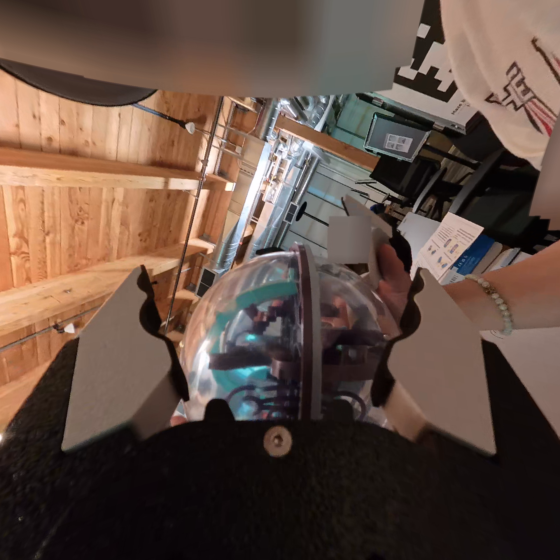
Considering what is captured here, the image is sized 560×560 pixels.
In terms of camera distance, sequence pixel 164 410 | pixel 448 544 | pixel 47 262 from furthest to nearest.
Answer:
pixel 47 262
pixel 164 410
pixel 448 544

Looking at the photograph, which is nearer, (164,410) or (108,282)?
(164,410)

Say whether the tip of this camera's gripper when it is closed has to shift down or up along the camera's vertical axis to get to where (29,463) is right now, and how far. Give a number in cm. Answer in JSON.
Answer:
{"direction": "down", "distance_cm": 5.3}

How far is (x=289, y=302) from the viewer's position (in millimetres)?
123

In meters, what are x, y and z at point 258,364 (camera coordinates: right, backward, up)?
(-0.010, -0.115, -0.041)

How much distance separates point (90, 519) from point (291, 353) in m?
0.082

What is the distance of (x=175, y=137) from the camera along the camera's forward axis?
2.992 meters

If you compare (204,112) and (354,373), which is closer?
(354,373)

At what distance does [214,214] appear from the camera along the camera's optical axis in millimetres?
4566

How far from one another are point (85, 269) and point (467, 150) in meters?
3.574

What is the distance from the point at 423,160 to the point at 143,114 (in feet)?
10.133

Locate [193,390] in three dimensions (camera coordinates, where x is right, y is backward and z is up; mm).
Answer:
(-47, -127, -60)

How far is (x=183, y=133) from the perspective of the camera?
307.5 centimetres

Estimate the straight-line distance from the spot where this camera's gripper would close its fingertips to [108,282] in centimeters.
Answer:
325.1

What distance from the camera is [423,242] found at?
1.032 metres

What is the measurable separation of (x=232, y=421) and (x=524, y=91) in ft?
1.070

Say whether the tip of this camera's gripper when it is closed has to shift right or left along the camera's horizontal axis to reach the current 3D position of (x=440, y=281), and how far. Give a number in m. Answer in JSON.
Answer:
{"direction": "right", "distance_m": 0.426}

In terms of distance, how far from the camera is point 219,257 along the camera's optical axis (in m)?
4.131

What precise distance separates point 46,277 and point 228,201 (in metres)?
2.862

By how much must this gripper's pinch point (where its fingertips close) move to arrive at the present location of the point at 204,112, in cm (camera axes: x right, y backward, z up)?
(-103.5, -307.3, 228.2)

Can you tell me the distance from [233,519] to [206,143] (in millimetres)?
4243

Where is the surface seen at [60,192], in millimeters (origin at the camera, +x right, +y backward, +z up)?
(-2003, -2145, 797)

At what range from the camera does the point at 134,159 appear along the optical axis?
2.639 meters

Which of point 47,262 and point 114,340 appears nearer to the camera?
point 114,340

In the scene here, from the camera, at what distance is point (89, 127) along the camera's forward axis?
2100mm

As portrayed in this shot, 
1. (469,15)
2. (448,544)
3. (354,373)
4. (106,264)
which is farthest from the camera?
(106,264)

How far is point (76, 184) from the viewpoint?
6.156ft
